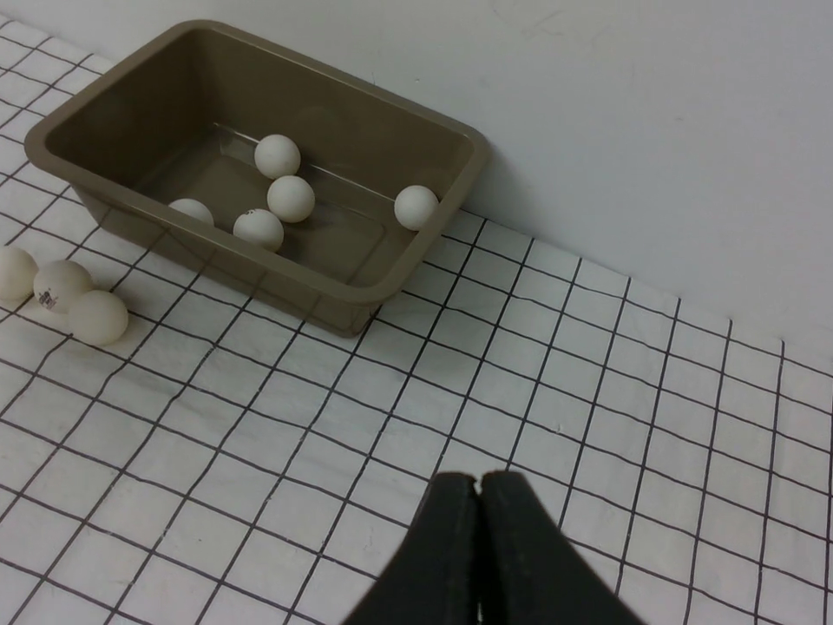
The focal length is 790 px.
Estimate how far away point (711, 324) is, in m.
0.70
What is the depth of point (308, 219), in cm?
70.0
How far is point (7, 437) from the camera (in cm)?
52.9
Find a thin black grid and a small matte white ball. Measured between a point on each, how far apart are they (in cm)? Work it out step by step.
Thin black grid: at (568, 280), depth ≈ 70.5 cm
Small matte white ball: at (275, 153), depth ≈ 69.7 cm
Offset across the image ≈ 28.4 cm
Depth offset = 70.5 - 69.7 = 0.8 cm
Straight-line distance = sqrt(offset across the image^2 + depth offset^2) = sqrt(28.4^2 + 0.8^2) = 28.4 cm
